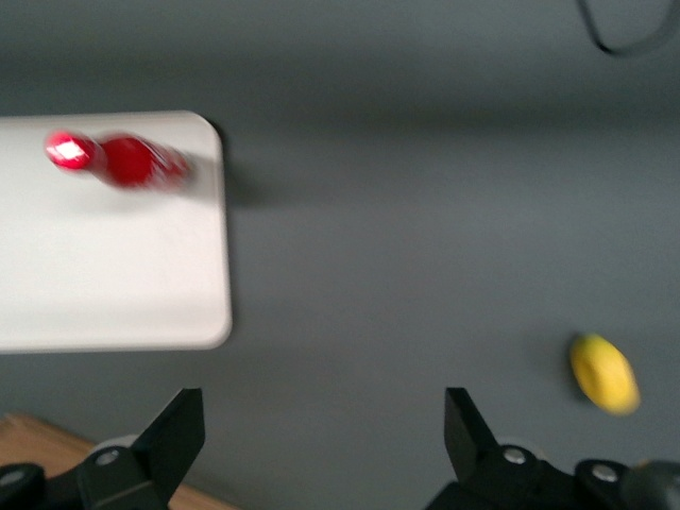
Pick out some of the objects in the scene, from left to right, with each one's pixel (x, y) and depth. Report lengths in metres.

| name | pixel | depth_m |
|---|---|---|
| brown wooden board | [22, 438] | 0.471 |
| white tray | [86, 264] | 0.481 |
| red bottle | [120, 160] | 0.337 |
| yellow lemon | [599, 369] | 0.446 |

